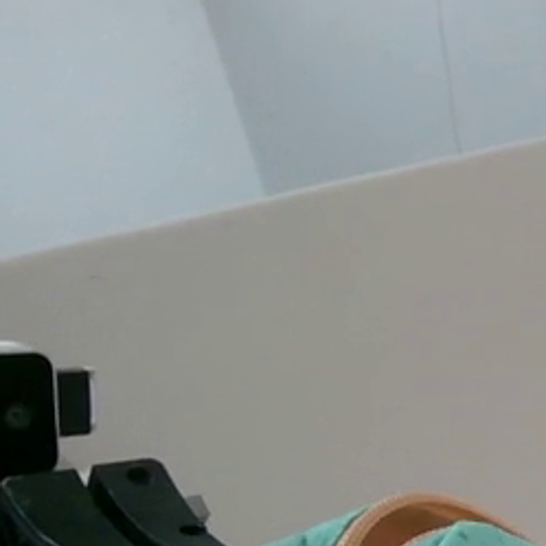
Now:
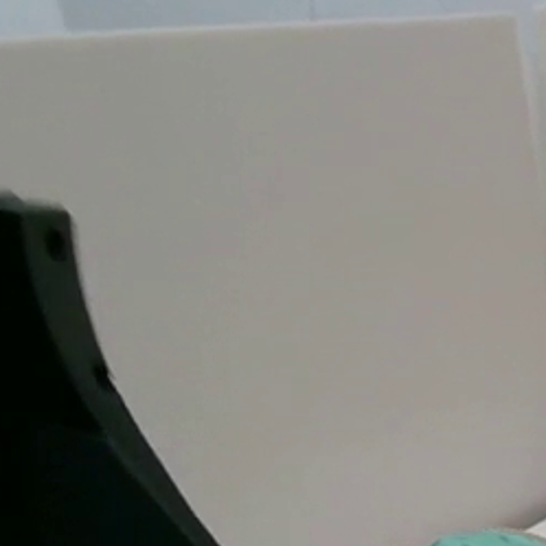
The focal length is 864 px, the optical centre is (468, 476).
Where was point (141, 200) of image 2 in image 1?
[323, 323]
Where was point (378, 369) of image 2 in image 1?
[542, 452]
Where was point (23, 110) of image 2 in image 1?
[227, 262]
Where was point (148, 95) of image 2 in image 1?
[324, 236]
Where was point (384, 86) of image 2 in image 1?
[527, 199]
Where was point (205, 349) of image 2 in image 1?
[384, 446]
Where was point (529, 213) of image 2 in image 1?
out of view
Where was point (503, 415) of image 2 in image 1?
out of view
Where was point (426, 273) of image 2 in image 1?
out of view
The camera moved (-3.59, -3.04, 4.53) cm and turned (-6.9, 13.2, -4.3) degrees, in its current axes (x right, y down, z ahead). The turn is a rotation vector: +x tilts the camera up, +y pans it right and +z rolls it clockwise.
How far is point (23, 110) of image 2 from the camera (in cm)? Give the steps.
Same point in image 1: (227, 262)
Lens distortion: too large to triangulate
Depth by eye ≈ 60.5 cm
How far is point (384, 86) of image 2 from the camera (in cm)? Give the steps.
Same point in image 1: (527, 199)
Lens distortion: small
With the camera's turn undone = (527, 199) rotated by (6.9, -13.2, 4.3) degrees = (351, 74)
Disparity in x = 351 - 384 = -33 px
Pixels from centre = 351 - 468 = -117 px
Depth = (focal length · move right - pixels from centre · move ahead) / disparity = (864 · (-3.59) - (-117) · 4.53) / (-33) = (-3101.76 - (-530.01)) / (-33) = -2571.75 / (-33) = 77.9 cm
